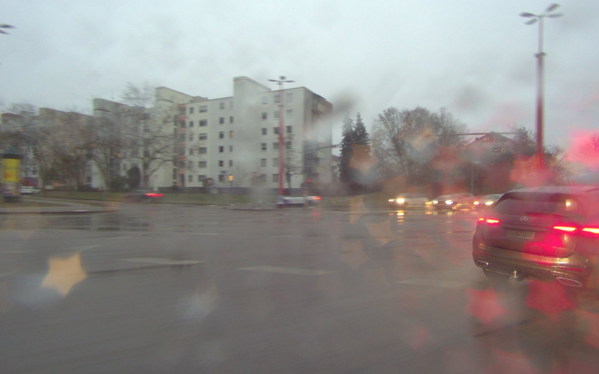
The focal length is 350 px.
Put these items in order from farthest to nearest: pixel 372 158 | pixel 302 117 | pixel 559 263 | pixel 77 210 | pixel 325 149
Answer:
pixel 325 149, pixel 302 117, pixel 372 158, pixel 77 210, pixel 559 263

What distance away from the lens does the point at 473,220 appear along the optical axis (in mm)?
4965

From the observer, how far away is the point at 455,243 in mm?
5256

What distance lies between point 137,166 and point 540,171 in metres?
75.4

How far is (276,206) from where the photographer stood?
118 feet

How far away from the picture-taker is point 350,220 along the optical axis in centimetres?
1525

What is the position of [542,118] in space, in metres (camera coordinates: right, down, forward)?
(15.58, -4.24, 23.11)

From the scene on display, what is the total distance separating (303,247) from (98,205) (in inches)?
972

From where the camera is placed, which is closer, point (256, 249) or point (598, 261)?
point (598, 261)

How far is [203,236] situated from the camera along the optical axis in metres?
10.2

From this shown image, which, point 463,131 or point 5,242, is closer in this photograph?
point 5,242

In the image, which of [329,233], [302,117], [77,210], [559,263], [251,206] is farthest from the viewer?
[302,117]

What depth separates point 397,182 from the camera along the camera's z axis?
178ft

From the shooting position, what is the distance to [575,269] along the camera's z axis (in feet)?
14.3

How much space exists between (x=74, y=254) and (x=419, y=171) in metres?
52.5

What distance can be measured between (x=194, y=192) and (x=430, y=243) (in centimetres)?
5708

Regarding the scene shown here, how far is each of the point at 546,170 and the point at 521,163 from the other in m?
5.18

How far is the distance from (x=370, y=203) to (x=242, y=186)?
2593 centimetres

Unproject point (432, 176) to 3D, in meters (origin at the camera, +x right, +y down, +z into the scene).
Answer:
(19.68, -1.56, 52.99)

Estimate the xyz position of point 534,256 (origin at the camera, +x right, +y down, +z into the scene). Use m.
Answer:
(2.87, 0.82, 4.38)

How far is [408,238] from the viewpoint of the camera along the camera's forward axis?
10.6 m

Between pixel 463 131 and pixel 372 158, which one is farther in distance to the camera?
pixel 372 158

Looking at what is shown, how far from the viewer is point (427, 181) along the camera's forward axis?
5631 cm
